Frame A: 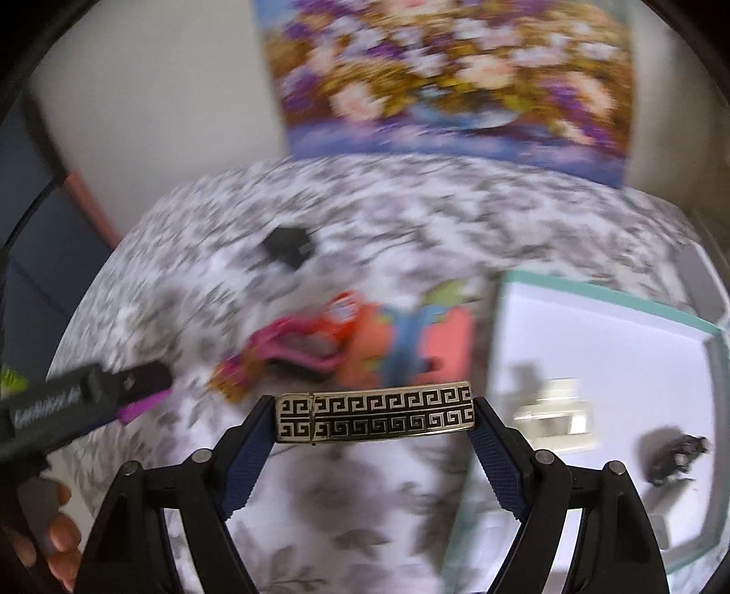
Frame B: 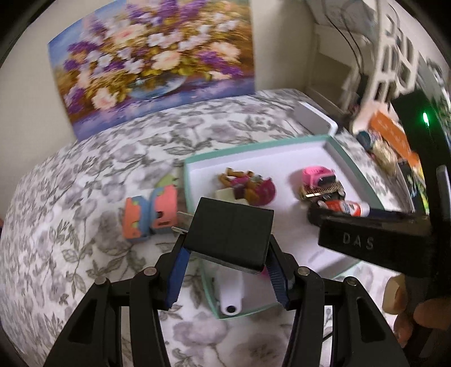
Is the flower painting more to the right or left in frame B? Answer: Left.
